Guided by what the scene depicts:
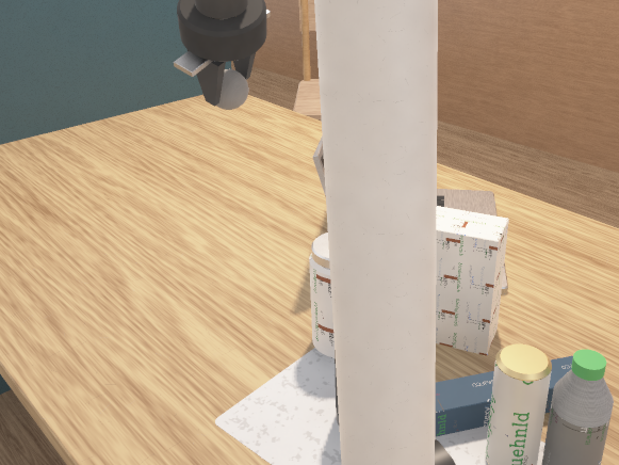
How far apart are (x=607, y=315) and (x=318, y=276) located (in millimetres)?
422

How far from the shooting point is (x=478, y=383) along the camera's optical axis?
0.771m

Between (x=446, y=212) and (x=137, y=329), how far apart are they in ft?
1.460

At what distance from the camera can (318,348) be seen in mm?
882

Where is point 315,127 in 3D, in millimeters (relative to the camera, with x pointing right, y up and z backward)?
(16, 252, -1632)

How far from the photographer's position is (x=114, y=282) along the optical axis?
1059mm

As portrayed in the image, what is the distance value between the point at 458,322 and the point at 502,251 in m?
0.108

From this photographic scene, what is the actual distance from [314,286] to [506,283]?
1.051 ft

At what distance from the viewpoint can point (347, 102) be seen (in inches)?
14.00

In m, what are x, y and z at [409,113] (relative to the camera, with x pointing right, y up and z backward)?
(0.053, 0.062, -0.355)

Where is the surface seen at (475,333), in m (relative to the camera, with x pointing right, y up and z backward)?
(0.210, -0.127, -0.860)

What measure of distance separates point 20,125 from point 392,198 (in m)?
1.439

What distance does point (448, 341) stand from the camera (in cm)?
88.5

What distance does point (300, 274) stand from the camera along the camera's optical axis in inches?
41.60

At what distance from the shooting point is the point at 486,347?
2.828 ft

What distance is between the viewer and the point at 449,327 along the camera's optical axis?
2.869 feet

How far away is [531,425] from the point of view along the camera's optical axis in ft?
2.169

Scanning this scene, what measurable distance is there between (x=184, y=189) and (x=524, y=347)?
2.747 feet
